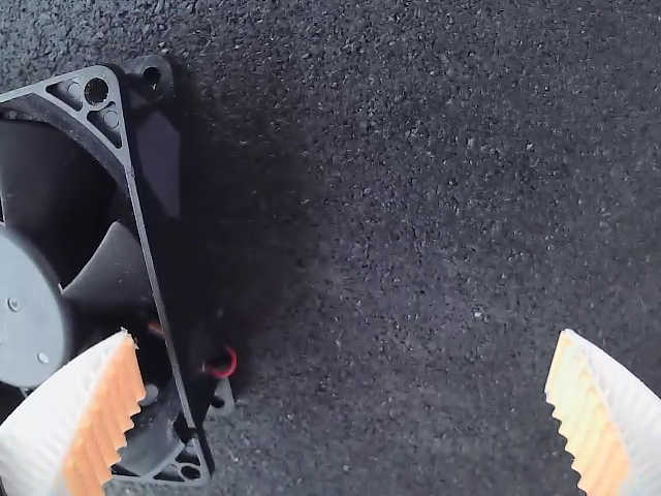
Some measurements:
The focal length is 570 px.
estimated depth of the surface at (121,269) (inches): 4.1
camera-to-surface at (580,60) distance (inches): 4.2
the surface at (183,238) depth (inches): 4.4
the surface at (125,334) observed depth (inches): 4.5
